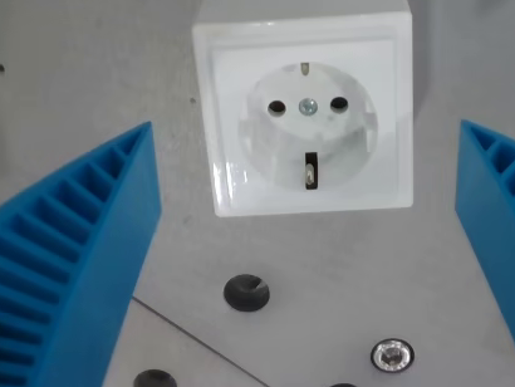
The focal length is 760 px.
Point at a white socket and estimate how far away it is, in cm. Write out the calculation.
Position in the image: (304, 63)
Endpoints: (202, 104), (411, 91)
Size in the image = √((411 − 202)² + (104 − 91)²) = 209 px
Actual size ≈ 5.9 cm
Depth = focal length × actual size / size in the image = 760 × 5.9 / 209 = 21.5 cm
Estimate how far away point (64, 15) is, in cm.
25.6
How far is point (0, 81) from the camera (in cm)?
26.6
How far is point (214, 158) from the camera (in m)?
0.223
